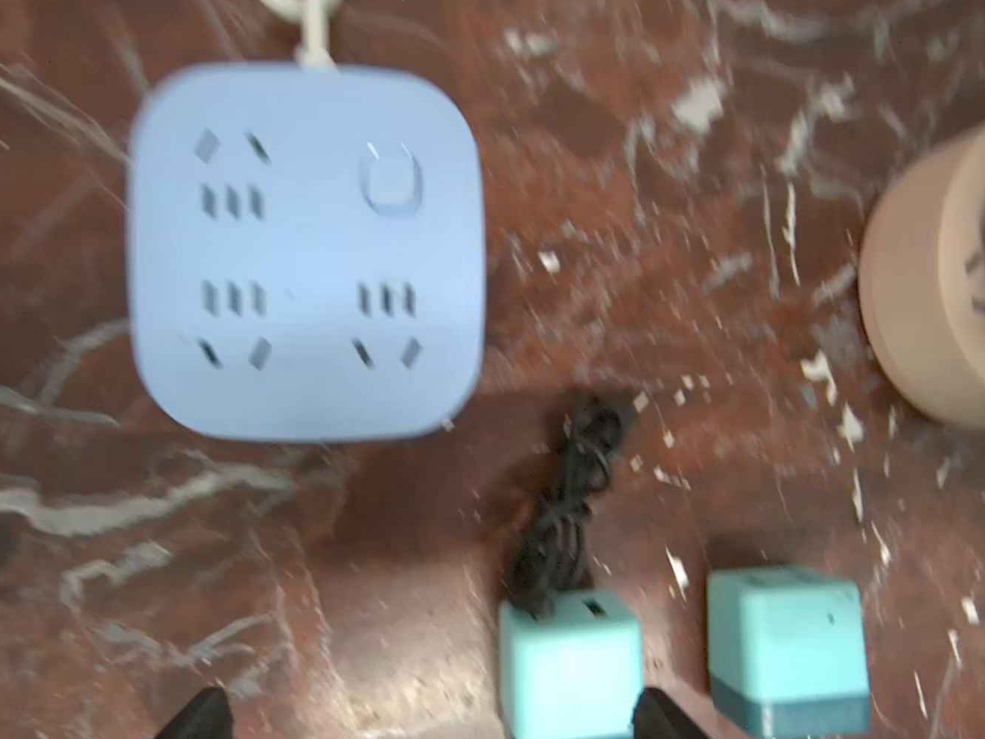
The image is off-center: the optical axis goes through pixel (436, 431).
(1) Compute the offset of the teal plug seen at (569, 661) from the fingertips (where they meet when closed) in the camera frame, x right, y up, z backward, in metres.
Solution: (0.040, -0.012, -0.054)
